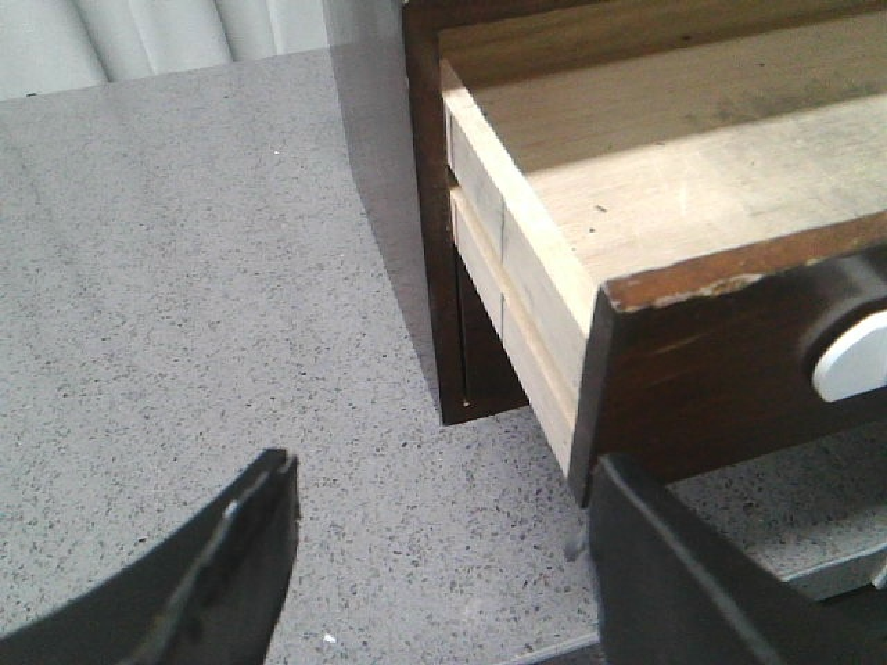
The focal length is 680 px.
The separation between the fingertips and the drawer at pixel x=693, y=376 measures 6.8 cm.
